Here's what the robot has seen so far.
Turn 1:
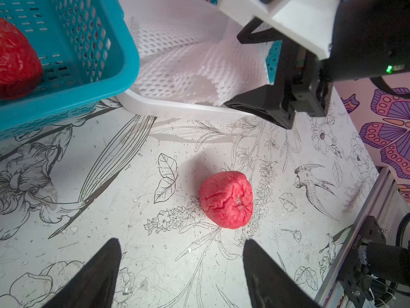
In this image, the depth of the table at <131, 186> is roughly 22 centimeters.
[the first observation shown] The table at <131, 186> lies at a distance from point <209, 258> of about 15 centimeters.
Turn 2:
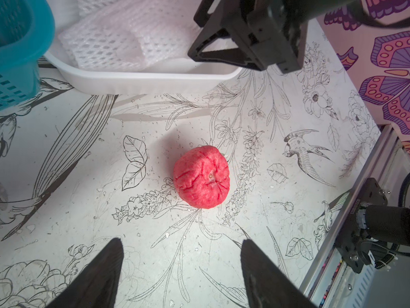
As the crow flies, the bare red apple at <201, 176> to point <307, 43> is 45 centimeters.
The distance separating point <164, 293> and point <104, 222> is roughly 11 centimeters.
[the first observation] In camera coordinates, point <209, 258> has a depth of 25 centimeters.
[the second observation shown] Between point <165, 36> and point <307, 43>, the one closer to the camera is point <165, 36>.
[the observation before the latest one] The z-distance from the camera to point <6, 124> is 8 centimeters.
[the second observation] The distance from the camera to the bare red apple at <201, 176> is 19 centimeters.
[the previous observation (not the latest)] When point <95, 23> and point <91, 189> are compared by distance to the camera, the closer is point <95, 23>.
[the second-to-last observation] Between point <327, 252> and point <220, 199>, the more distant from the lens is point <327, 252>.
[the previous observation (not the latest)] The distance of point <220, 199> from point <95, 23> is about 22 centimeters.
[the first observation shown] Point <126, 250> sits 20 centimeters from the camera.
